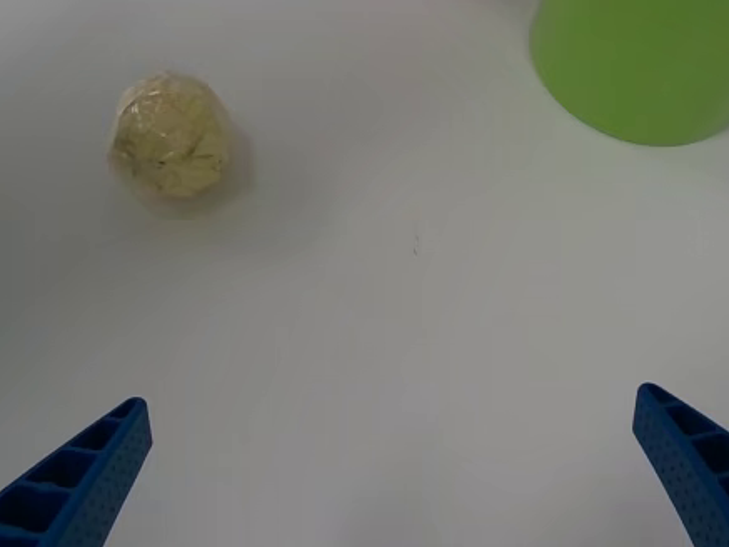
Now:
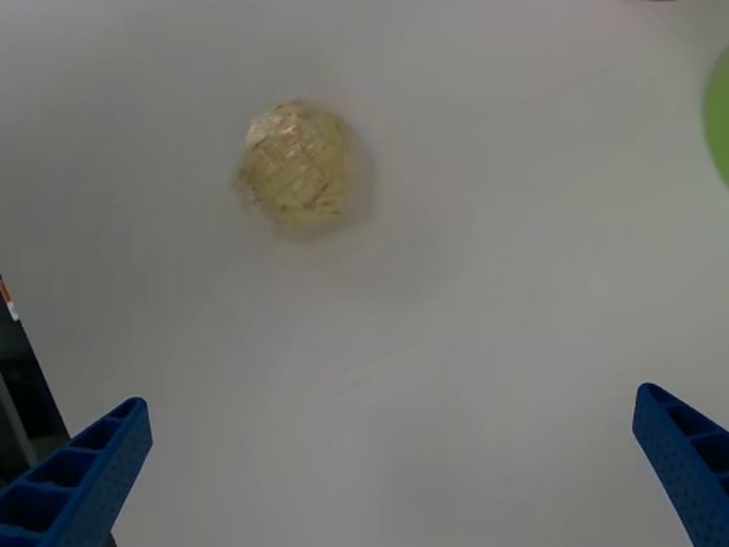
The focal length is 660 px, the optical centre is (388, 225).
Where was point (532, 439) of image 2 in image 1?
[444, 351]
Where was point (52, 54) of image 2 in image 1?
out of view
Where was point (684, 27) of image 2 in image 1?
[498, 0]
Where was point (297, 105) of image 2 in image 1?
[162, 75]
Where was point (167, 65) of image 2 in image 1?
[32, 86]
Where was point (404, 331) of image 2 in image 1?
[300, 276]
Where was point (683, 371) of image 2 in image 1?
[566, 265]
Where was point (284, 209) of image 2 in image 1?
[162, 164]
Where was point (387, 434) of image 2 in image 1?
[301, 375]
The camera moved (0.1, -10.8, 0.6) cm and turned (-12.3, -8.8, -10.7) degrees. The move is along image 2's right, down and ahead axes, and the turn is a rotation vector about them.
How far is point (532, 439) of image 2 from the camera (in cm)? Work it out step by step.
Match in image 1: (444, 351)
Lens distortion: small
Without the rotation = (444, 351) rotated by (12.3, 8.8, 10.7) degrees = (534, 227)
Disparity in y = 227 − 439 = -212 px
Pixels from centre = 227 − 225 = 2 px
Depth = (focal length × move down − pixels from centre × move ahead) ÷ disparity = (660 × (-10.8) − 2 × 0.6) ÷ (-212) = (-7128 − 1.2) ÷ (-212) = -7129.2 ÷ (-212) = 33.6 cm
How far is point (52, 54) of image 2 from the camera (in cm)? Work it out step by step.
Match in image 1: out of view, so can't triangulate
Estimated depth ≈ 38.6 cm
